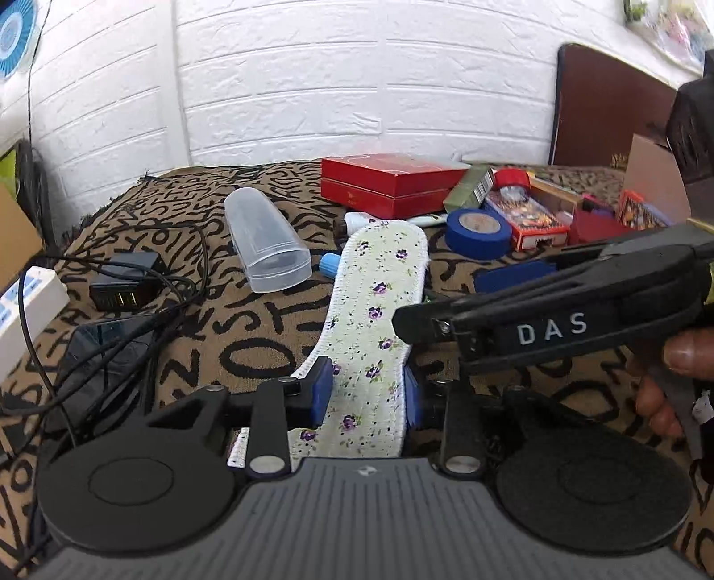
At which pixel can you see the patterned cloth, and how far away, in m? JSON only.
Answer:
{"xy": [250, 357], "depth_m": 0.146}

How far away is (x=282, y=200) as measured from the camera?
288 millimetres

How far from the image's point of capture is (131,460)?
5.2 centimetres

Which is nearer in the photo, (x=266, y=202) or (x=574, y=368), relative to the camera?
(x=574, y=368)

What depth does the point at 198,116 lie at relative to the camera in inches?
15.11

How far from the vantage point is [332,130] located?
16.69 inches

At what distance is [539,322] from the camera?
0.070 meters

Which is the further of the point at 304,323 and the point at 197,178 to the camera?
the point at 197,178

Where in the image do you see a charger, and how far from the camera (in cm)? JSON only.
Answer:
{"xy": [123, 290], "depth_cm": 19.1}

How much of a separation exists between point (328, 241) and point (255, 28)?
13.84 inches

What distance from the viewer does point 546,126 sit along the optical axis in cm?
42.8

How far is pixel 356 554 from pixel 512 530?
26 mm

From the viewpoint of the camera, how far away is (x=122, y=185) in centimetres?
41.6

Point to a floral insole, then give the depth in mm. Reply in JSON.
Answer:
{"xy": [379, 312], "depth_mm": 145}

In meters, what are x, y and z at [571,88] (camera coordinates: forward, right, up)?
(0.377, 0.329, 0.326)

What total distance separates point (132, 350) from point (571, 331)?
0.178 metres

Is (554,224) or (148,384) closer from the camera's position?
(148,384)

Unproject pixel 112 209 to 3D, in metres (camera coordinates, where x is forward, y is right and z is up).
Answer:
(0.320, -0.316, 0.107)

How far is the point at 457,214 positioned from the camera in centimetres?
24.0

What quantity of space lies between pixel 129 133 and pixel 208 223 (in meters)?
0.306
